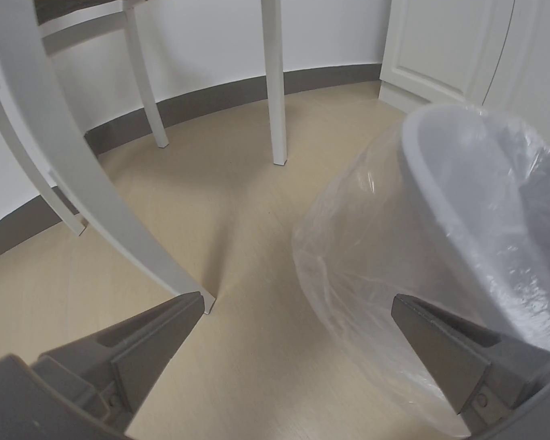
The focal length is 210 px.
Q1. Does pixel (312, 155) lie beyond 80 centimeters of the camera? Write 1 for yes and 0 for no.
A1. 0

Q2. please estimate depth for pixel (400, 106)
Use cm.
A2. Approximately 62.5 centimeters.

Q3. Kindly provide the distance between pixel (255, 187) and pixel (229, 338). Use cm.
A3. Estimated: 28.3 centimeters.

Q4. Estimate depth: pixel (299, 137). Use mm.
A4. Close to 537 millimeters.

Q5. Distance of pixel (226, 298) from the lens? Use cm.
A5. Maybe 29.4 centimeters.

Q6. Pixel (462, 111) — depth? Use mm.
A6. Its depth is about 118 millimeters.

